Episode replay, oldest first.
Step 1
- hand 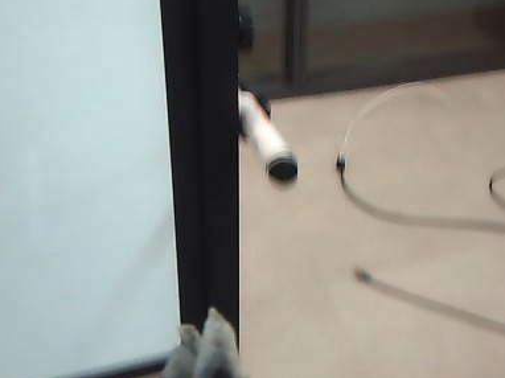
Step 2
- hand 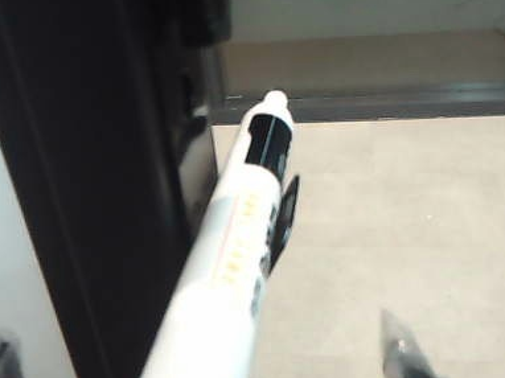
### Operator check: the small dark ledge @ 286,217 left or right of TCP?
Looks like right.

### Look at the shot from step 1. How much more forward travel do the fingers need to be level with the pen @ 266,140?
Estimated 18 cm.

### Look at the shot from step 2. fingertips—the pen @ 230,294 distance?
About 1 cm from the pen @ 230,294.

